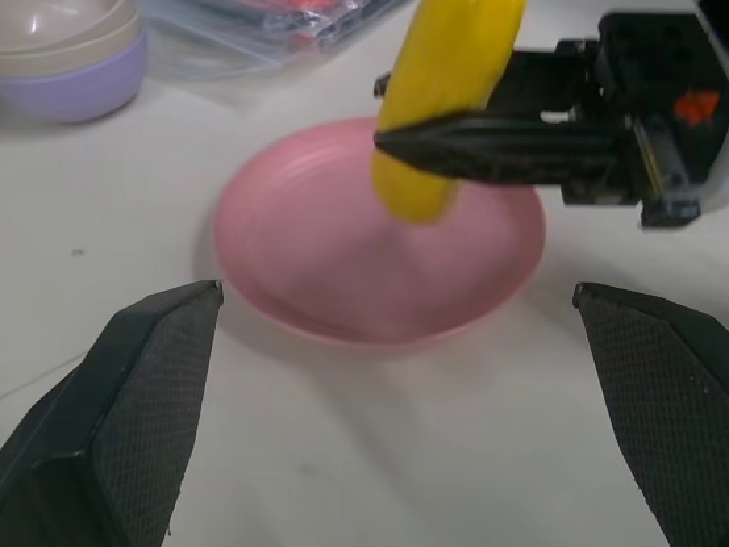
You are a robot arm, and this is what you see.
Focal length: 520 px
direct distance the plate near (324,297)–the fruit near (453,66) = 6.6in
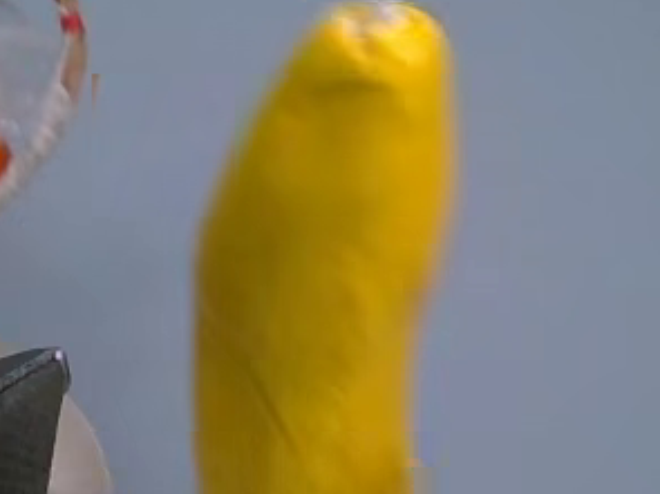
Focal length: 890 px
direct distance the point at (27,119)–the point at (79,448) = 8.2in
